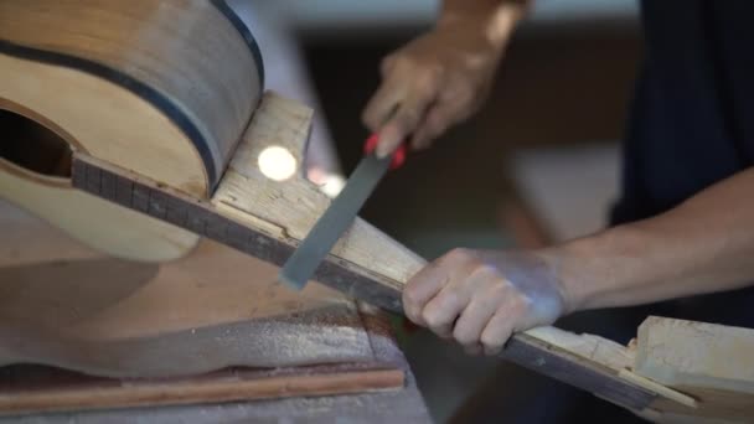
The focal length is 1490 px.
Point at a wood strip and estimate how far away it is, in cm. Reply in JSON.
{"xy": [346, 278], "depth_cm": 105.3}
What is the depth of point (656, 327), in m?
1.031
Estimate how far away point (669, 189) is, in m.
1.287
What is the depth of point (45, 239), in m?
1.146
